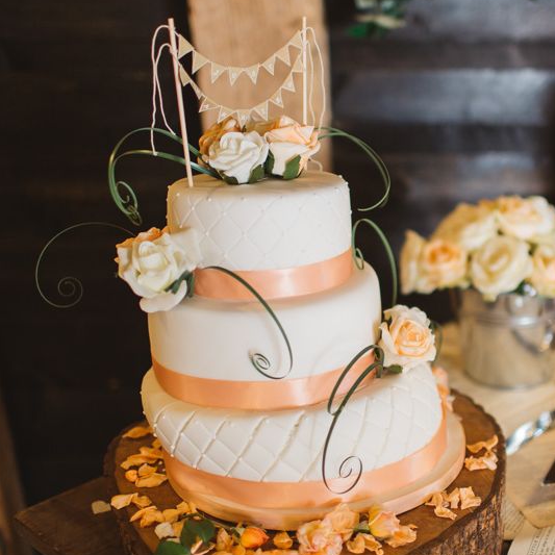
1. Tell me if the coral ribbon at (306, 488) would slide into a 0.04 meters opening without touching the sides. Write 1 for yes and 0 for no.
1
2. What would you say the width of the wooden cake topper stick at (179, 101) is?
~0.003 meters
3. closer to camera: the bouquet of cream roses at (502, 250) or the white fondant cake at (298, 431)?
the white fondant cake
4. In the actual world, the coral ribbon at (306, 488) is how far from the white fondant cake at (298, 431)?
~0.049 meters
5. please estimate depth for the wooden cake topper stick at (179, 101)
~0.889 meters
